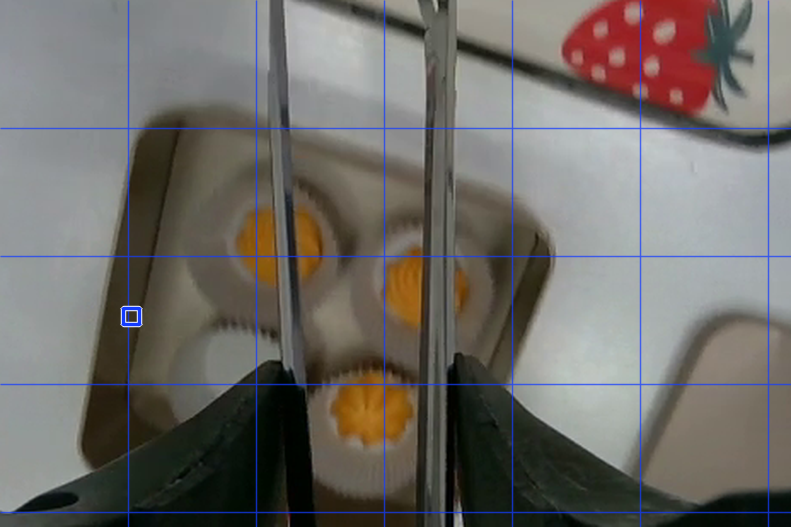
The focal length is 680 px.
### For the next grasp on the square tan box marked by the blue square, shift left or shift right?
Left

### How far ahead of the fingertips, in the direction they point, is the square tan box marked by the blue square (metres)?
Around 0.128 metres

